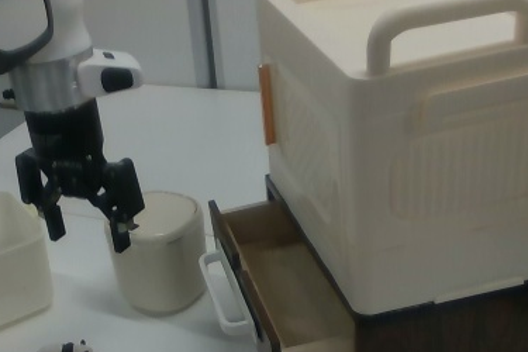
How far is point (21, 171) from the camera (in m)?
0.935
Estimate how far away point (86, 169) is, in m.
0.884
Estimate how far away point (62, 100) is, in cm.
82.8
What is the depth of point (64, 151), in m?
0.859
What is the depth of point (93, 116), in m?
0.865
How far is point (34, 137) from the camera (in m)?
0.865
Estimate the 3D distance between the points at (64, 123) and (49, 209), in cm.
13.6
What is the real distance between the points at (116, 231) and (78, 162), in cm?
8.3
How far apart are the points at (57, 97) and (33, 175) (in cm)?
13.9
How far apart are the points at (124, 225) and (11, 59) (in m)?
0.227
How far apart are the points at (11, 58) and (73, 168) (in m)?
0.168
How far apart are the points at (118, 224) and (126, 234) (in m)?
0.014
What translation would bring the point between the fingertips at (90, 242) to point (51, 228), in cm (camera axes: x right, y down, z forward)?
-4.5, -1.6, 0.7
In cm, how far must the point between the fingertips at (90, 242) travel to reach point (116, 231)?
5.6
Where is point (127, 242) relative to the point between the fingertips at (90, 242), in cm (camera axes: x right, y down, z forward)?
4.3, 0.2, -3.6
